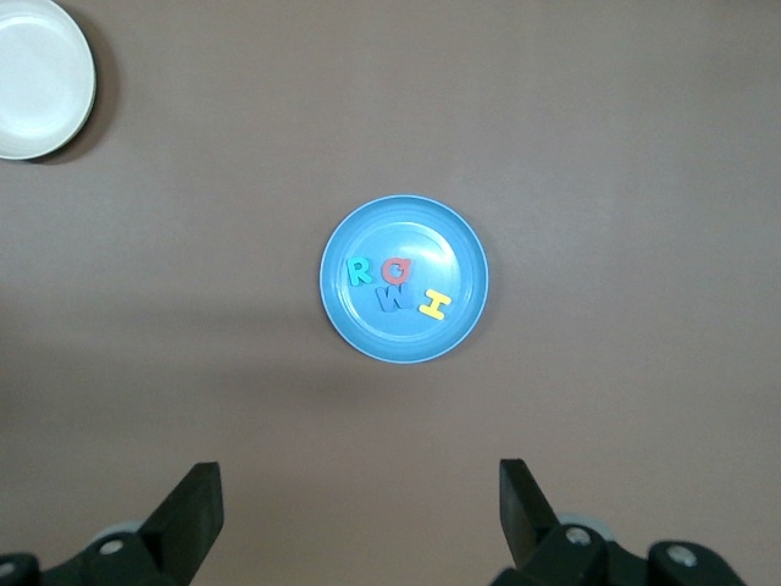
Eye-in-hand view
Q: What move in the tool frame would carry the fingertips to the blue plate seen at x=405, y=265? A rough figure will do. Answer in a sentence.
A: Using the gripper's own axes, the move from the fingertips to the blue plate seen at x=405, y=265 is 3 cm right, 5 cm up and 41 cm forward.
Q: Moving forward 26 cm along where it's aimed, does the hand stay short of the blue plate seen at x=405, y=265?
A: Yes
